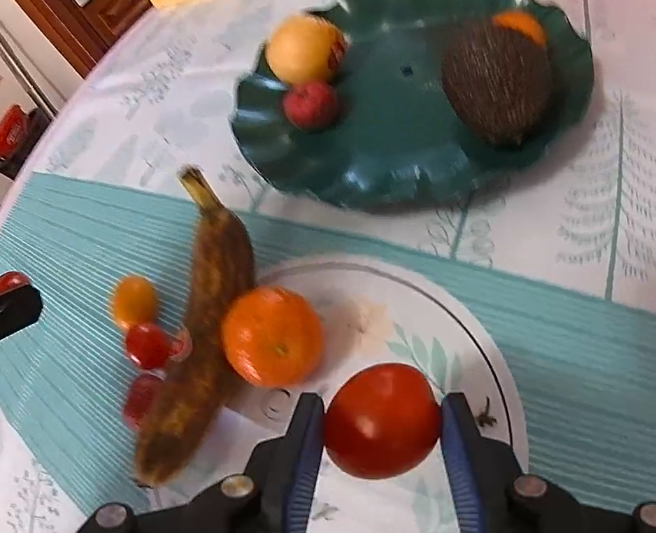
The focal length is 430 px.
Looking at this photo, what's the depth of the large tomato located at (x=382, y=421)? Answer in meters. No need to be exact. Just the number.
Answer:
0.11
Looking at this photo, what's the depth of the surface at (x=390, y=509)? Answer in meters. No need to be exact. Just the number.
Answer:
0.17
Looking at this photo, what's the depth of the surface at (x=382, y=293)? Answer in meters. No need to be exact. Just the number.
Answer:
0.21
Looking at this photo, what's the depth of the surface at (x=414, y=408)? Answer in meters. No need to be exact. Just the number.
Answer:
0.11
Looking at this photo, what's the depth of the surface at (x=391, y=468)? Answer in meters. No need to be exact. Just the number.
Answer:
0.11
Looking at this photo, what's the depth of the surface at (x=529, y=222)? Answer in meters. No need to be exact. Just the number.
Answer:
0.20
